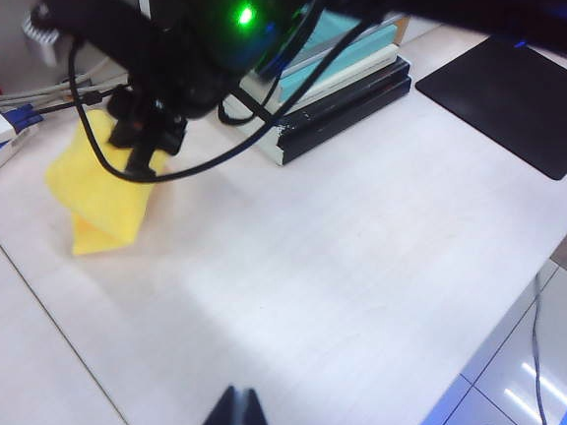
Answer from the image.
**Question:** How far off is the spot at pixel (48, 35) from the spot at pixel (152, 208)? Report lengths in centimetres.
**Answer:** 24.6 centimetres

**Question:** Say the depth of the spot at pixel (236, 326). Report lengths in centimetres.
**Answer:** 45.7 centimetres

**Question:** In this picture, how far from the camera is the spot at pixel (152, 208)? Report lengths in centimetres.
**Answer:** 53.3 centimetres

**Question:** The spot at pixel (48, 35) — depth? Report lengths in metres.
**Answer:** 0.318 metres

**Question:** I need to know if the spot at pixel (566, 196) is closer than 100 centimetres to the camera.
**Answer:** Yes

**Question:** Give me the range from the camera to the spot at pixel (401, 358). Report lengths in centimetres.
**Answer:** 46.1 centimetres

